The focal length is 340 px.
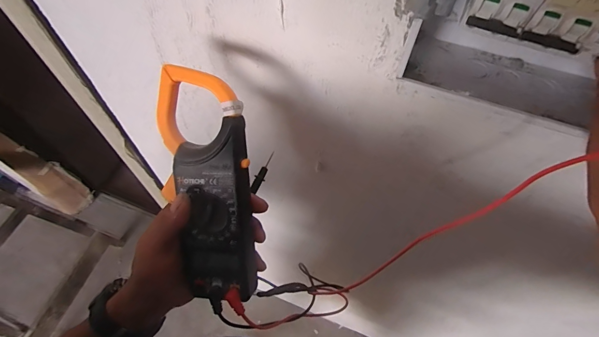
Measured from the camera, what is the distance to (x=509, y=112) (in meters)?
0.28

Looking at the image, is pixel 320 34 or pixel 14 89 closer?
pixel 320 34

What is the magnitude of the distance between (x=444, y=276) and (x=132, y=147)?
639mm

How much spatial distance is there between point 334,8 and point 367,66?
58 millimetres

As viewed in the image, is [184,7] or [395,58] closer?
[395,58]

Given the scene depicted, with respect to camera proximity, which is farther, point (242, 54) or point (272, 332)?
point (272, 332)

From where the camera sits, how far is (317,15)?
27.7cm

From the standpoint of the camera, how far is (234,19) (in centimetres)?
31.2

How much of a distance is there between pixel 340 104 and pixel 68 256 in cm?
184.4

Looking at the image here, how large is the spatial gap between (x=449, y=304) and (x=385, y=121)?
576 millimetres

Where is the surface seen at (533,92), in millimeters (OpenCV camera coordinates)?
(206, -67, 298)

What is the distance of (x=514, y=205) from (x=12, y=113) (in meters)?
1.65

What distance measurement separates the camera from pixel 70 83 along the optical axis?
530 mm

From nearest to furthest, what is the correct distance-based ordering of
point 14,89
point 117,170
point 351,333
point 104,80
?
point 104,80
point 14,89
point 351,333
point 117,170

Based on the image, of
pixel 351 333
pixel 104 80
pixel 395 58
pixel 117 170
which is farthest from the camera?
pixel 117 170

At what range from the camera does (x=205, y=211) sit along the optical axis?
1.051ft

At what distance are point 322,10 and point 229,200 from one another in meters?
0.18

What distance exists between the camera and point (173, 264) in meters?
0.32

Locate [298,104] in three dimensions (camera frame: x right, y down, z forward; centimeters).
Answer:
(-0.1, -7.1, 37.8)

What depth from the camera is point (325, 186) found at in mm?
533

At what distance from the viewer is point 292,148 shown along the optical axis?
469 millimetres

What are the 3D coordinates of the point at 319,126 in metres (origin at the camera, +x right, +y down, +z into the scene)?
(0.024, -0.050, 0.402)

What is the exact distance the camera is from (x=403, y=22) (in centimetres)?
25.2
